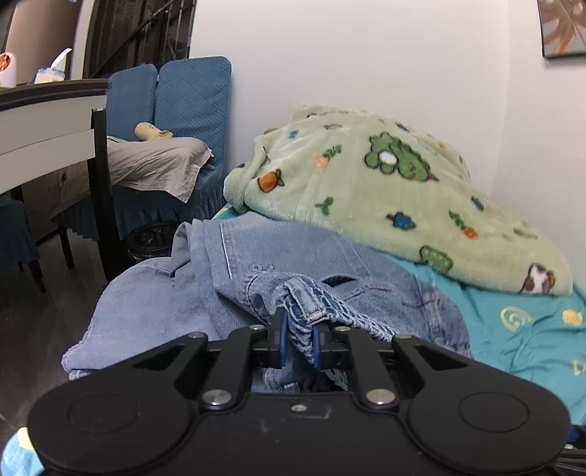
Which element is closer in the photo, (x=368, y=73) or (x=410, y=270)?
(x=410, y=270)

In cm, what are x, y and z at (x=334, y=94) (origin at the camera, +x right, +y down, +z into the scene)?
(16.6, -58.8, 101.2)

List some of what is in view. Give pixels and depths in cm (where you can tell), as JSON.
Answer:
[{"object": "white-edged counter", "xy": [39, 121]}, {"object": "plain light-blue cloth", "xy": [151, 311], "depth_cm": 29.8}]

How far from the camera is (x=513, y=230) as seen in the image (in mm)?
540

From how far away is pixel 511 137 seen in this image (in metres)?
0.86

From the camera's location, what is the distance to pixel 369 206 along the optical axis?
539 mm

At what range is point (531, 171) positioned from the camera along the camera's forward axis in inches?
29.44

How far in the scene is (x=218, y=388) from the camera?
61 millimetres

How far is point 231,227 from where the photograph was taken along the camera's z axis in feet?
1.06

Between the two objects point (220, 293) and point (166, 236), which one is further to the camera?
point (166, 236)

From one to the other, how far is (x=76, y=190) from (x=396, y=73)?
4.195 feet

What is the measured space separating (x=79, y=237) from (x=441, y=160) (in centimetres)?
175.2

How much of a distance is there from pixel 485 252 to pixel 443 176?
234mm

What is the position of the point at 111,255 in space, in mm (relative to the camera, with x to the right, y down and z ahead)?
(-506, 43, 648)

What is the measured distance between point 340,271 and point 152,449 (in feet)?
0.82

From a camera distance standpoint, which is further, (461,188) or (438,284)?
(461,188)

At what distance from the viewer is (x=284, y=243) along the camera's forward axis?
0.31 meters

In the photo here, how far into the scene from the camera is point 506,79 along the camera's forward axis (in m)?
0.82
